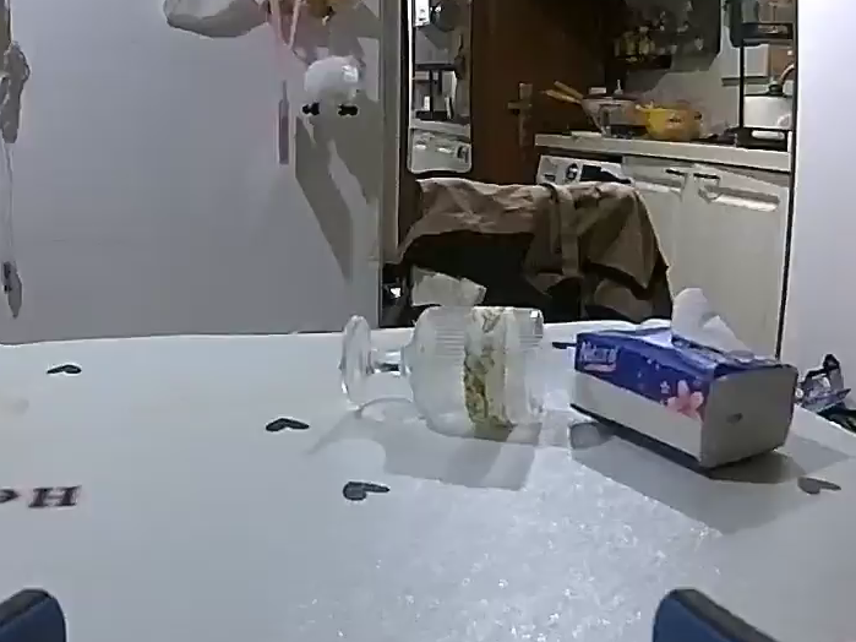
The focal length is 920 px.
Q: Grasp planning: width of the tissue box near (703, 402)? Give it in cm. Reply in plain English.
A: The breadth of the tissue box near (703, 402) is about 6.3 centimetres.
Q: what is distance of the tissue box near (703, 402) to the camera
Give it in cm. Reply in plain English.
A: From the lens, the tissue box near (703, 402) is about 48.3 centimetres away.
